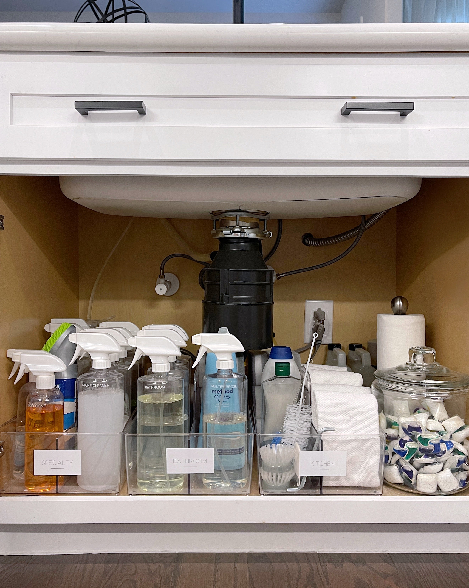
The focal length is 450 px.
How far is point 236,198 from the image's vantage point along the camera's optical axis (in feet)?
2.86

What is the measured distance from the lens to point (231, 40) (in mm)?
697

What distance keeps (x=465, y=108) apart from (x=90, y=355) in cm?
74

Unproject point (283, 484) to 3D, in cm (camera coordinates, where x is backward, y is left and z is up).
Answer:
(-74, -8, -31)

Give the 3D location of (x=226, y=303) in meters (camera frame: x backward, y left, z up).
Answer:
(-0.93, 0.02, -0.02)

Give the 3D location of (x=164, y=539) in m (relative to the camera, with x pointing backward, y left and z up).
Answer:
(-0.76, 0.12, -0.41)

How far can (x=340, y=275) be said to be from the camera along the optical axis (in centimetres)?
129

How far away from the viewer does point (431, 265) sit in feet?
3.38

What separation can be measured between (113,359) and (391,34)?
703 millimetres

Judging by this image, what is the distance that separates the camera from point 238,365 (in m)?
0.95

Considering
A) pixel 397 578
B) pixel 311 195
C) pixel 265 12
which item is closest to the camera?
pixel 397 578

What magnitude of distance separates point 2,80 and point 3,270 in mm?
306

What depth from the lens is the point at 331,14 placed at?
8.46 ft

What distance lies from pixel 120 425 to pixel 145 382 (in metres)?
0.08

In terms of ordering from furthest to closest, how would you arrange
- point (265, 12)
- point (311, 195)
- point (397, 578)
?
point (265, 12) > point (311, 195) > point (397, 578)

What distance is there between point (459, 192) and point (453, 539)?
0.65m

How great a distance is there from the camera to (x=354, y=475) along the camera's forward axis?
0.73m

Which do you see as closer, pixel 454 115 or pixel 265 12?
pixel 454 115

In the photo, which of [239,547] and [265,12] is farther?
[265,12]

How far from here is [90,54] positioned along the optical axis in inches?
28.4

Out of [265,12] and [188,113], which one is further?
[265,12]

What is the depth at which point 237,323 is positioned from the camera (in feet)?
3.02

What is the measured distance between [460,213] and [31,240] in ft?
2.87
